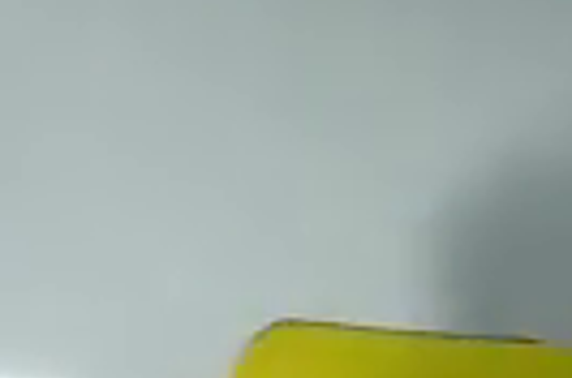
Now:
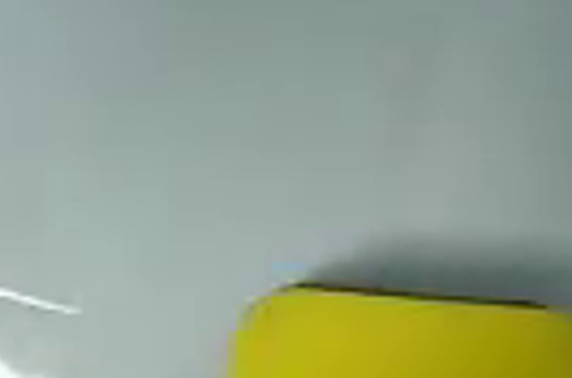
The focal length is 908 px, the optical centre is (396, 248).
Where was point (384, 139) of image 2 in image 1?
out of view
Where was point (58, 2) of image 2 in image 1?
out of view
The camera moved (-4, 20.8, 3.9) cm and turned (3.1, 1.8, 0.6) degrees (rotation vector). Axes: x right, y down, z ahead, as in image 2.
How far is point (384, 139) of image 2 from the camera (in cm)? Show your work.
Match in image 1: out of view, so can't triangulate
Depth by eye ≈ 13.7 cm
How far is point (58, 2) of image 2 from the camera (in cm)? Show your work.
Match in image 1: out of view, so can't triangulate
Depth by eye ≈ 13.5 cm
